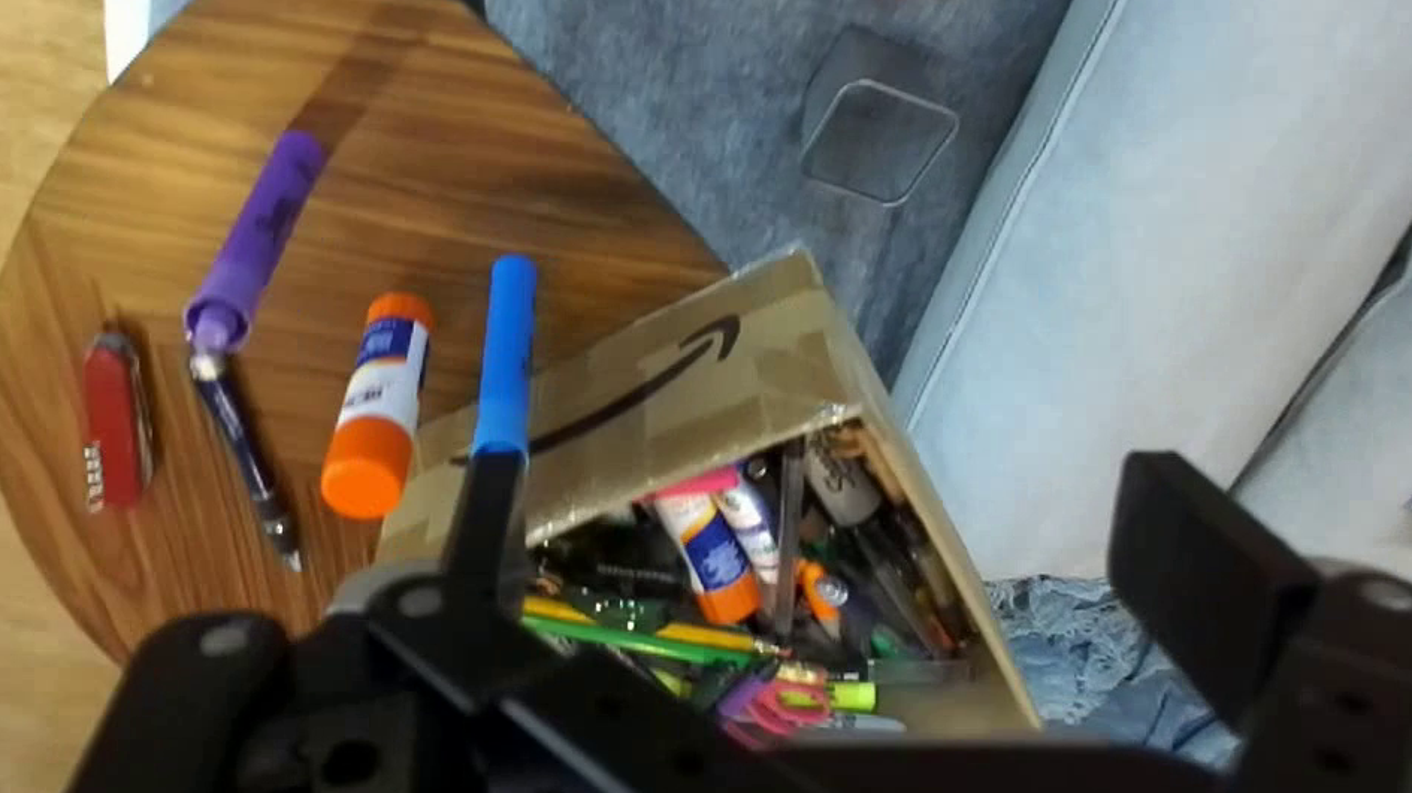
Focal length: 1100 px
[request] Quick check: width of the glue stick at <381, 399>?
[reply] 2.6 cm.
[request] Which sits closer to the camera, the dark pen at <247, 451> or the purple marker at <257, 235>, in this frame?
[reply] The purple marker.
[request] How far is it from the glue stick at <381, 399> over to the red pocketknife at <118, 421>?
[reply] 14.7 cm.
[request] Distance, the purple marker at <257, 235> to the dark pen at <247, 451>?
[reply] 15.9 cm.
